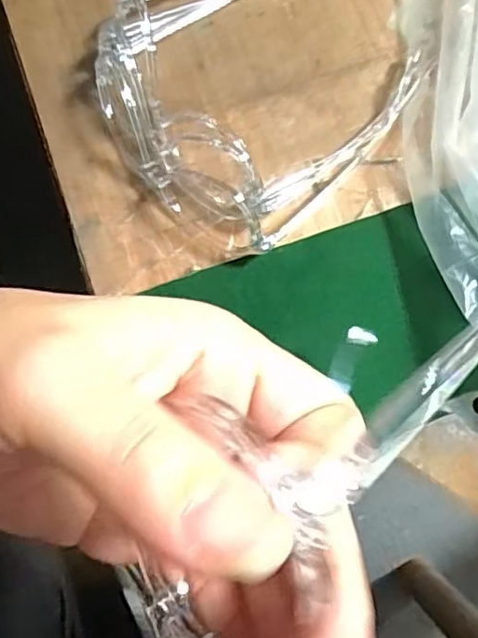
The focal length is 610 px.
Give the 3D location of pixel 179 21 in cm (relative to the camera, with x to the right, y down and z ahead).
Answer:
(-3.5, -17.6, 34.9)

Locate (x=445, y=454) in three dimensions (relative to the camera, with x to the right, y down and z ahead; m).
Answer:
(0.094, 0.060, 0.281)

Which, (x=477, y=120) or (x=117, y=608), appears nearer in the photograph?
(x=477, y=120)

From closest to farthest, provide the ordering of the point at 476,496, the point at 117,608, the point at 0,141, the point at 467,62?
the point at 476,496
the point at 467,62
the point at 117,608
the point at 0,141

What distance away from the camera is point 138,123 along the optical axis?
327mm

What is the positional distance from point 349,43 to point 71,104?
16.8cm

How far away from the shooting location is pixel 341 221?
1.099ft

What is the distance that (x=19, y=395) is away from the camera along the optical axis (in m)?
0.112

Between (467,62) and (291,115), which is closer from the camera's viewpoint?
(467,62)

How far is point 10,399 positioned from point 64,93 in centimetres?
29.0

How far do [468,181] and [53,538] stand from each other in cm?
25.4

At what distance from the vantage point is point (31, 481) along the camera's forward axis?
0.502 ft

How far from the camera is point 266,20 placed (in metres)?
0.353

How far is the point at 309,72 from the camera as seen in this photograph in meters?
0.348

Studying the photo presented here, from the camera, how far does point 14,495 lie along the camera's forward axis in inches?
6.09

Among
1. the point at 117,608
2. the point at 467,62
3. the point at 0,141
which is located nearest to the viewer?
the point at 467,62

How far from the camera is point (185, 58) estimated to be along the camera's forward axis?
1.151 feet

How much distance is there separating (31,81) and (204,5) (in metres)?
0.112

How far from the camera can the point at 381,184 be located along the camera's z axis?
1.100ft

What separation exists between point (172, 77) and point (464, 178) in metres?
0.176

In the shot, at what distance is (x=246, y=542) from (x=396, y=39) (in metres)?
0.335

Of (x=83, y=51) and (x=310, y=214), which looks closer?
(x=310, y=214)

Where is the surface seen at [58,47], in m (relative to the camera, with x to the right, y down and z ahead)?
(-0.106, -0.161, 0.354)
